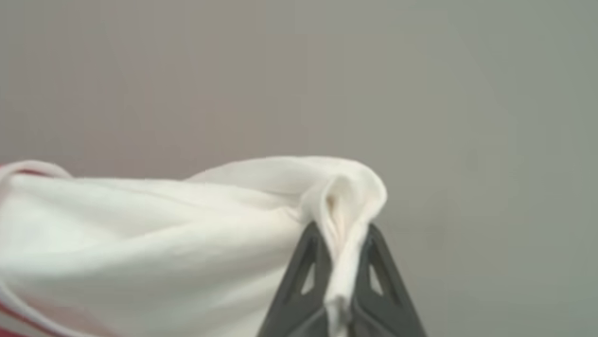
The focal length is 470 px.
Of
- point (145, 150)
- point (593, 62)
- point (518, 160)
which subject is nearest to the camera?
point (593, 62)

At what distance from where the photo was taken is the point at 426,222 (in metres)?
0.302

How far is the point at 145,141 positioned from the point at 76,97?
0.154ft

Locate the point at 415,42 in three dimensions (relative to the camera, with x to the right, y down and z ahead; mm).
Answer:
(61, -66, 243)

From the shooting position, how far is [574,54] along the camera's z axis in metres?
0.234

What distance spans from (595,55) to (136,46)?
24.6 cm

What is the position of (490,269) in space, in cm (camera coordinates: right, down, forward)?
(13.5, 7.1, 31.6)

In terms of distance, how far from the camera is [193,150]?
0.971ft

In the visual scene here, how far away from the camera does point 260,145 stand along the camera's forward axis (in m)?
0.286

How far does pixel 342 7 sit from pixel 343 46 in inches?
0.80

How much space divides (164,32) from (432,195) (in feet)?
0.608

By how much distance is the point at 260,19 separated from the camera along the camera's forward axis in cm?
24.8

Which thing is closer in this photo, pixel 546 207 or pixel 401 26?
pixel 401 26

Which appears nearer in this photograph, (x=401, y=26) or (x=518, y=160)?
(x=401, y=26)

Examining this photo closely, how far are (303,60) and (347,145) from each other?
0.188 feet

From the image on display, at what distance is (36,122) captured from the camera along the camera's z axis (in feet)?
0.988

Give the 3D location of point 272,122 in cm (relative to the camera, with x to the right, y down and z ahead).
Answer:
(-1.5, -2.7, 27.9)

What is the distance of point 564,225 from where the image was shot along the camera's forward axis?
0.290 m

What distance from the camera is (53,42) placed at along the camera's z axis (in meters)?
0.271

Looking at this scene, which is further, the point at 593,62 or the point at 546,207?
the point at 546,207

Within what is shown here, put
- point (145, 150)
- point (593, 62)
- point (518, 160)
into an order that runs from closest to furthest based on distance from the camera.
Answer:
point (593, 62)
point (518, 160)
point (145, 150)

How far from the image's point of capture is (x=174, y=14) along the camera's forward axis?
0.252m

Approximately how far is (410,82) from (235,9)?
0.330 feet
